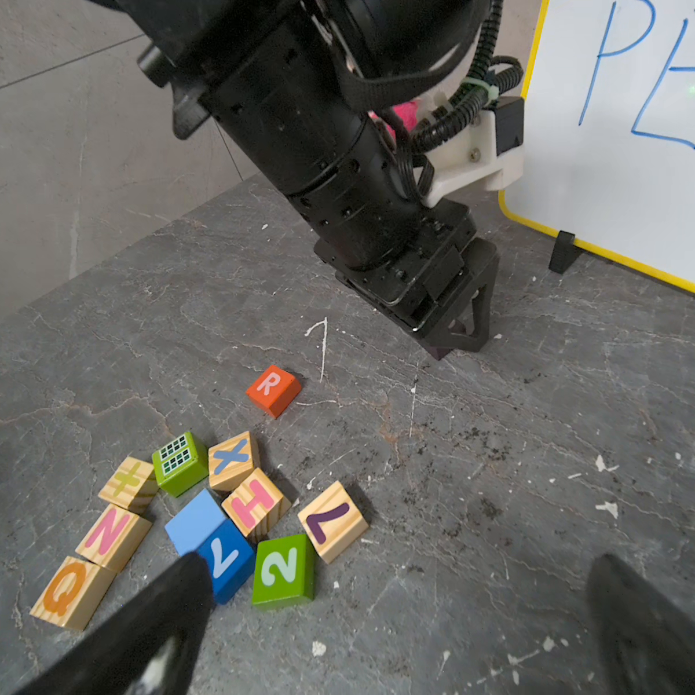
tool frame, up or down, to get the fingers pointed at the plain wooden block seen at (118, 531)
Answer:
down
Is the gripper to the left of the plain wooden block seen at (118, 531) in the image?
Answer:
no
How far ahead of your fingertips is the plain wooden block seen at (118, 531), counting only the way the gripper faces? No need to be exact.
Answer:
around 11 centimeters
